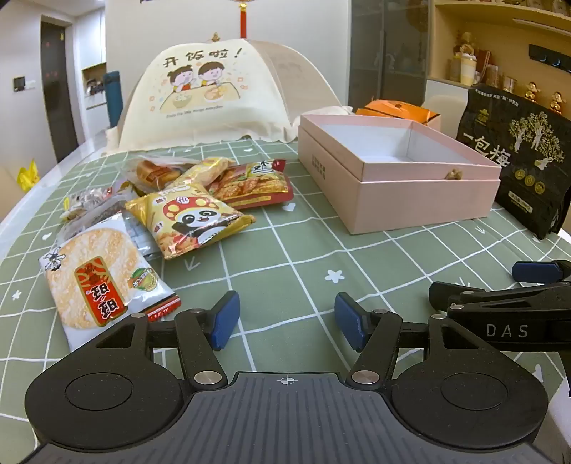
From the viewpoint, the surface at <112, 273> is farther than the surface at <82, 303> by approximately 2 cm.
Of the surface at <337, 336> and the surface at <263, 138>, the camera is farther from the surface at <263, 138>.
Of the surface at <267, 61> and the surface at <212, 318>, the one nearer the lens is the surface at <212, 318>.
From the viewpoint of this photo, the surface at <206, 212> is 21 cm away.
